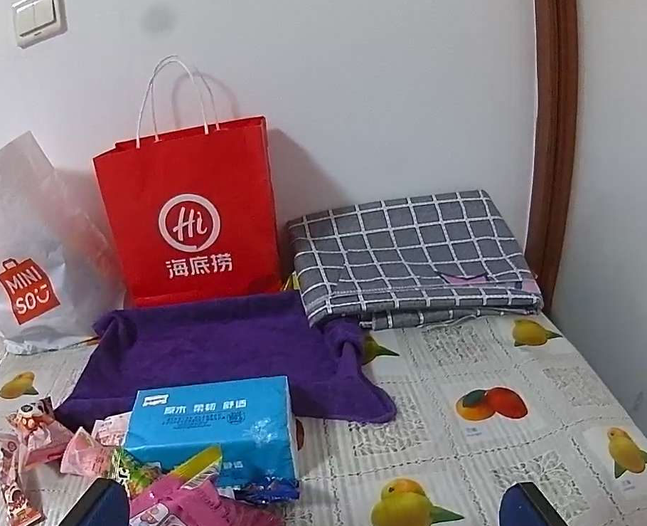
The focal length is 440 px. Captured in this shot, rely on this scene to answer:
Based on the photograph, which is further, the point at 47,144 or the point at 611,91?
the point at 47,144

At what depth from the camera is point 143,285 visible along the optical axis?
61.0cm

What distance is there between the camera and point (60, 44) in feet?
1.768

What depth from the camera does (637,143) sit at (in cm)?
49.3

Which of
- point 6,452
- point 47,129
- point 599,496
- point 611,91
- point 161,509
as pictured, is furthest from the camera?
point 47,129

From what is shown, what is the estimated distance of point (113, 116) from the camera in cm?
60.6

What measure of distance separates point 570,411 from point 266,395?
327 millimetres

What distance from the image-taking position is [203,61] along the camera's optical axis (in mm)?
595

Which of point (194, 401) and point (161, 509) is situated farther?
point (194, 401)

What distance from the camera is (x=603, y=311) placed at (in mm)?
612

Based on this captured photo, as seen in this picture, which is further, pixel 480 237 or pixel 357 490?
pixel 480 237

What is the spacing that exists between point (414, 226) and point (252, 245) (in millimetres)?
260

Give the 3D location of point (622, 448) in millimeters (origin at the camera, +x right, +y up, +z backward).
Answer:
(309, -169, -340)

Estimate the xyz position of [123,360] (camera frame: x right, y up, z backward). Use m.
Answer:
(-0.275, -0.124, -0.545)

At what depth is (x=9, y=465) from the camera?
0.341 metres

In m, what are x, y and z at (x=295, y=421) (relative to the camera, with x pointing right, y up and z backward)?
(-0.029, -0.162, -0.428)

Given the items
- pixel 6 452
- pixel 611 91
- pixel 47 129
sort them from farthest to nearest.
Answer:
pixel 47 129
pixel 611 91
pixel 6 452

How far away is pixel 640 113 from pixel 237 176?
56.6cm

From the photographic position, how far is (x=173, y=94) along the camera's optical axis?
2.001 feet

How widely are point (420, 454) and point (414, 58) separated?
0.566m

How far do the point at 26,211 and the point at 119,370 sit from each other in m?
0.257

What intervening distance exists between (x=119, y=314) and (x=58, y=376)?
0.130m

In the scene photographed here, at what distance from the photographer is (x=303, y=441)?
40.4 centimetres
